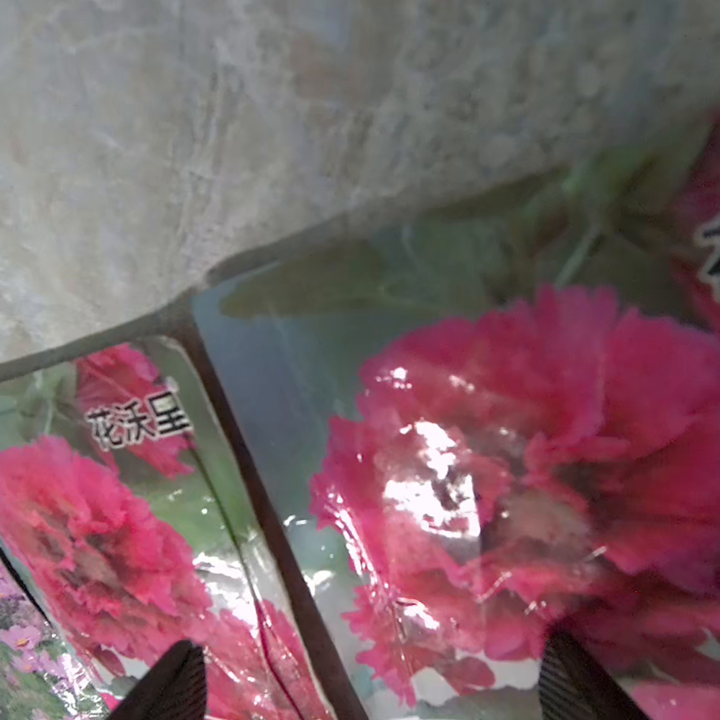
Should the end effector go left or right so it's aligned with the magenta hollyhock packet @ (x=642, y=406)? -> Right.
Up or down from the gripper's aim in the wrist cam: how far to the magenta hollyhock packet @ (x=642, y=406)? -> Up by 5.5cm.
